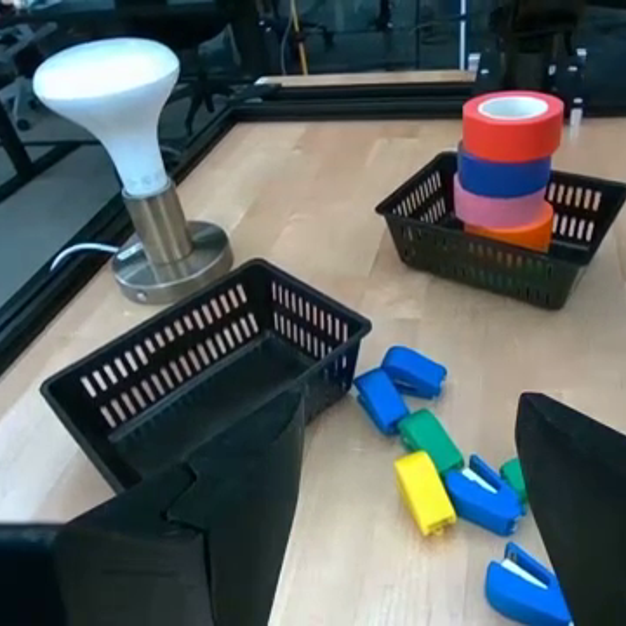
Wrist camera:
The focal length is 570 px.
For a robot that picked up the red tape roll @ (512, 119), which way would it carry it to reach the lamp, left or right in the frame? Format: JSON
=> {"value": "left"}
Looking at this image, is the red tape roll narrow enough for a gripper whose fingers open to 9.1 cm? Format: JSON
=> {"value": true}
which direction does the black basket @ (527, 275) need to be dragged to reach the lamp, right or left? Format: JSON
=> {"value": "left"}
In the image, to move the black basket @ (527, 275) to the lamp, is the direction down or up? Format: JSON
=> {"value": "up"}
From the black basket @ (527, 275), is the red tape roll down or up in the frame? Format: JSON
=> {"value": "up"}
